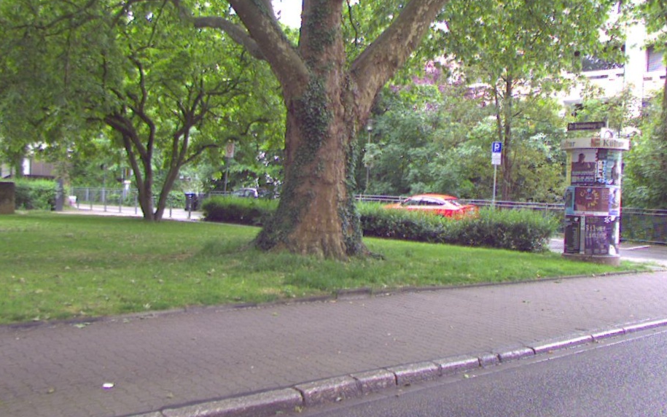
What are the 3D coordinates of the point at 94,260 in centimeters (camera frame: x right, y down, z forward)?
(-382, 80, 1135)

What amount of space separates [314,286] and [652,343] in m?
4.17

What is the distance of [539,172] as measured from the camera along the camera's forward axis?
1422 inches

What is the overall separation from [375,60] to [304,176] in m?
2.56

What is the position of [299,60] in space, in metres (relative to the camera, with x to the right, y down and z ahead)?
(-0.58, -2.31, 11.71)

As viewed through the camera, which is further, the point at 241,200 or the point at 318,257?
the point at 241,200

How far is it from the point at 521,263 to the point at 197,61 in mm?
15223

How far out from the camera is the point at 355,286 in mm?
10132

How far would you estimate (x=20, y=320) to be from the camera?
7187 millimetres

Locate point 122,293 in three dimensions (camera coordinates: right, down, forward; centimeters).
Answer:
(-256, 99, 860)

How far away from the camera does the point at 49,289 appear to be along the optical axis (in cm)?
844

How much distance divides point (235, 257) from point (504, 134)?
23187 millimetres

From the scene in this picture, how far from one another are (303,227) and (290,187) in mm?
704

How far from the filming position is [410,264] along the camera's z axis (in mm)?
12359

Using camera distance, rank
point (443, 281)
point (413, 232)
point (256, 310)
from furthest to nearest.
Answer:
point (413, 232) → point (443, 281) → point (256, 310)

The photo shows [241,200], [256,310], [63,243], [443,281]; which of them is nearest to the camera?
[256,310]

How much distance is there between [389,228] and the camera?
24347 mm

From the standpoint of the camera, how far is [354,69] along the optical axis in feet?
42.6

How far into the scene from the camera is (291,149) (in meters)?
12.4

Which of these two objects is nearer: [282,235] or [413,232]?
[282,235]

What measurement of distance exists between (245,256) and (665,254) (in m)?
14.7

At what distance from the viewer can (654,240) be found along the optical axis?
25725 millimetres

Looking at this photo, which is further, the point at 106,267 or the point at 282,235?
the point at 282,235
